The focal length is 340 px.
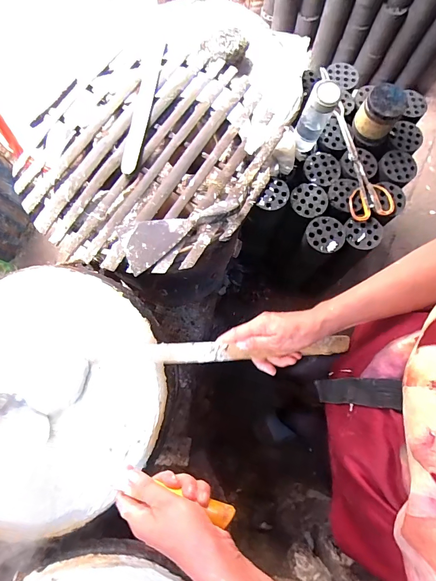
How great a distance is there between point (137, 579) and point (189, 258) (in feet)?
1.52

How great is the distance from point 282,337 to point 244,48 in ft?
2.76

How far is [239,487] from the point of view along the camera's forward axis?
121.6cm

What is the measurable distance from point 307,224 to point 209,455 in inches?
34.98

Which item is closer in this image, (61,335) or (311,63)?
(61,335)

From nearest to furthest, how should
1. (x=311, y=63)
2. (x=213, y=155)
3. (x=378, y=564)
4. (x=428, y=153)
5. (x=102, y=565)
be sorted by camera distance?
1. (x=378, y=564)
2. (x=102, y=565)
3. (x=213, y=155)
4. (x=428, y=153)
5. (x=311, y=63)

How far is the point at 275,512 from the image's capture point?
1.21 m

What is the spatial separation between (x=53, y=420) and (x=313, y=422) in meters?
0.46

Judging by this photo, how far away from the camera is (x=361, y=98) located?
1024 mm

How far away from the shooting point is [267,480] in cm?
124.0

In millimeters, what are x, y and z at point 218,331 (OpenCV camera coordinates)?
(3, 158, 1317)

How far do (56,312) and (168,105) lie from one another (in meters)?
0.48

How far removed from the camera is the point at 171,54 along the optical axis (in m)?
0.76

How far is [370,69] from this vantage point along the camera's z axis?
169.6 cm

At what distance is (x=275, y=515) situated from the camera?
1.20 meters

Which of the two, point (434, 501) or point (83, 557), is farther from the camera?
point (83, 557)

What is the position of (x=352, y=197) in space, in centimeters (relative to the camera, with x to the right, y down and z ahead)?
(36.2, -24.9, 90.7)

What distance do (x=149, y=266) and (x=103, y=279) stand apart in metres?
0.08

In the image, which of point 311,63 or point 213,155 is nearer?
point 213,155

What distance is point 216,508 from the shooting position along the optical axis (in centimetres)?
35.9

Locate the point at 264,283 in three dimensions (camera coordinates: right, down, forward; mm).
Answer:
(186, -29, 1367)

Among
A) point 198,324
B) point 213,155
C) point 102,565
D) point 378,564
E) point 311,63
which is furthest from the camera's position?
point 311,63

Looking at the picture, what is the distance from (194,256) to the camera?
585 millimetres
